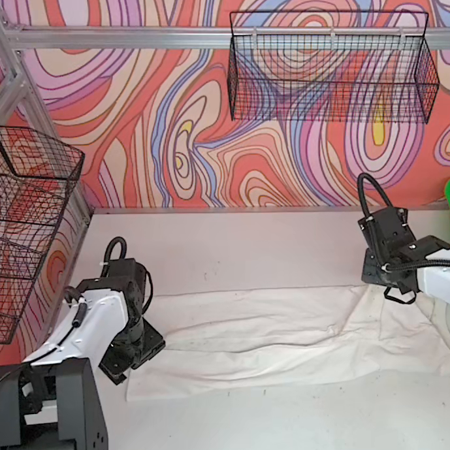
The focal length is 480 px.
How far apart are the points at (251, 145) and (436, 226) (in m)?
0.50
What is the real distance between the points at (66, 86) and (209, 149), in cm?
32.6
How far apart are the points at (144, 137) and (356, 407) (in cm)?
76.3
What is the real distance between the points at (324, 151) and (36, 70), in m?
0.64
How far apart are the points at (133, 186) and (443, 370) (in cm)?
85.9
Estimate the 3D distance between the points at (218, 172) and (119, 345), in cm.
56.9
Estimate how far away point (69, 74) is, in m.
0.99
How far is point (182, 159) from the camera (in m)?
1.17
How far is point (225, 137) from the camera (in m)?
1.12
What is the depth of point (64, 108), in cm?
104.1
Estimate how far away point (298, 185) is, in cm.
124.1
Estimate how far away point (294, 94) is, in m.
1.04
